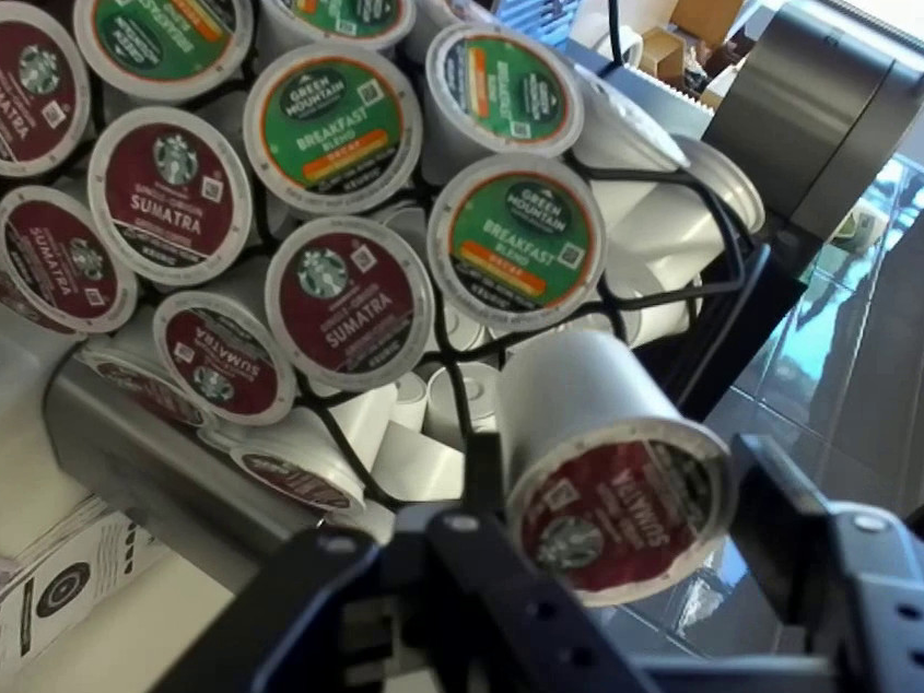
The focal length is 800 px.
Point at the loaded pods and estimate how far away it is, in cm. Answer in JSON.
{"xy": [352, 302], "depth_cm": 22.6}
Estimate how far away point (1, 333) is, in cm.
36.9
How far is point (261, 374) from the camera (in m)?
0.240
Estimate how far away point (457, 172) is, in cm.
22.5
